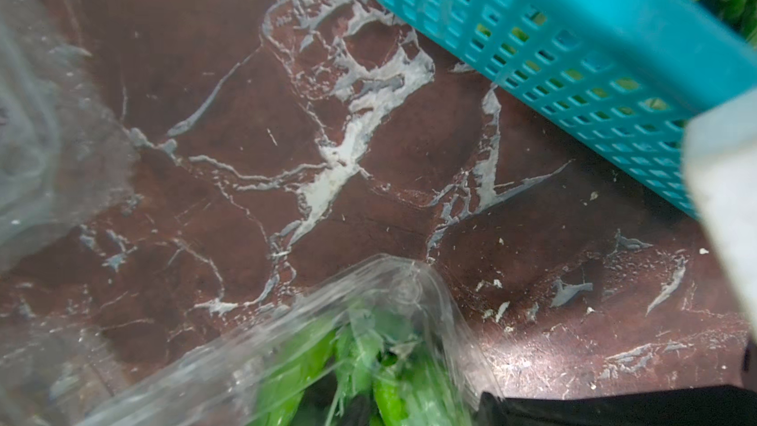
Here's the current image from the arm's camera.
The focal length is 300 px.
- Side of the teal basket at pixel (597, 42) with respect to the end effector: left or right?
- right
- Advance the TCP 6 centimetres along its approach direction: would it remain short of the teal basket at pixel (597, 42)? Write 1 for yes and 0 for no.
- 0
